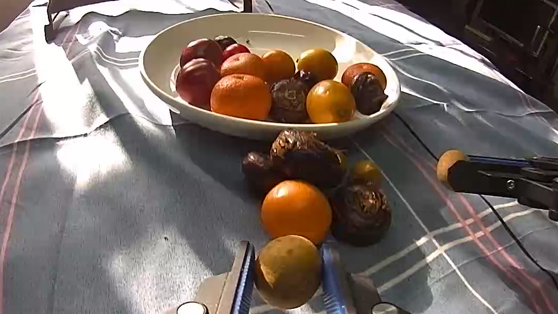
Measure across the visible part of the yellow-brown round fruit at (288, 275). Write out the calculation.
Actual size ~ 2.8 cm
Endpoints: (288, 235), (288, 309)
Apparent size = 309 - 235 = 74 px
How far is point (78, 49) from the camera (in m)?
0.327
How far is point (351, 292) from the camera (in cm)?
9.0
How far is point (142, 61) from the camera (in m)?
0.255
